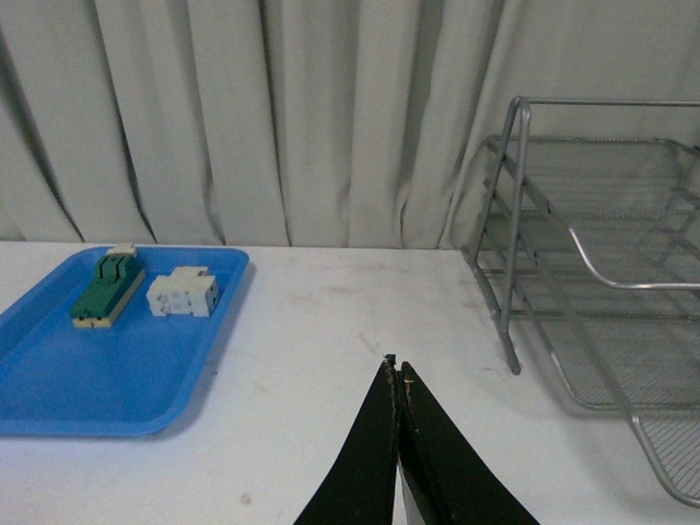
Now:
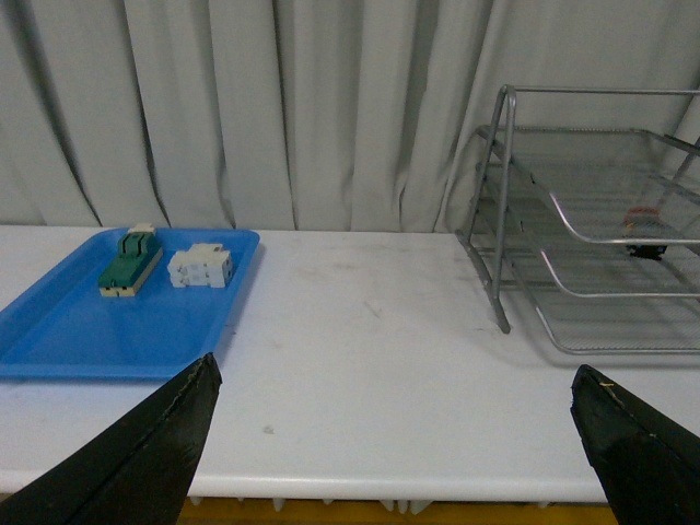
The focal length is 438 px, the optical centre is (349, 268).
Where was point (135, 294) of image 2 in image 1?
[111, 325]
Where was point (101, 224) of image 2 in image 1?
[82, 239]
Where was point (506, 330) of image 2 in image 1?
[517, 371]
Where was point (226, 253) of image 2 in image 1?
[211, 278]
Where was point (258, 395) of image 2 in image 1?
[238, 452]
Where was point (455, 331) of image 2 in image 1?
[459, 371]
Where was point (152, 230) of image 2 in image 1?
[133, 250]
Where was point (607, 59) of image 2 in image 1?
[633, 64]
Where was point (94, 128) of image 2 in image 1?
[69, 140]
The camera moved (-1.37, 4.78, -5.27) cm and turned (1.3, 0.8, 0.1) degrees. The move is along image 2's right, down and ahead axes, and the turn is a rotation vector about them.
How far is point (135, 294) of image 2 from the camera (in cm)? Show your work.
Same point in image 1: (111, 325)
Lens distortion: small
With the camera's turn undone = (111, 325) rotated by (-1.3, -0.8, -0.1) degrees = (102, 336)
Disparity in y = 336 - 294 = 42 px
Pixels from centre = 336 - 268 = 68 px
Depth = (focal length * move down - pixels from centre * move ahead) / disparity = (438 * 4.78 - 68 * (-5.27)) / 42 = (2093.64 - (-358.36)) / 42 = 2452 / 42 = 58.4 cm
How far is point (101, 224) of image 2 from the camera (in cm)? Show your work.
Same point in image 1: (82, 239)
Lens distortion: small
With the camera's turn undone = (82, 239) rotated by (-1.3, -0.8, -0.1) degrees = (74, 249)
Disparity in x = 74 - 101 = -27 px
Pixels from centre = 74 - 349 = -275 px
Depth = (focal length * move right - pixels from centre * move ahead) / disparity = (438 * (-1.37) - (-275) * (-5.27)) / (-27) = (-600.06 - 1449.25) / (-27) = -2049.31 / (-27) = 75.9 cm
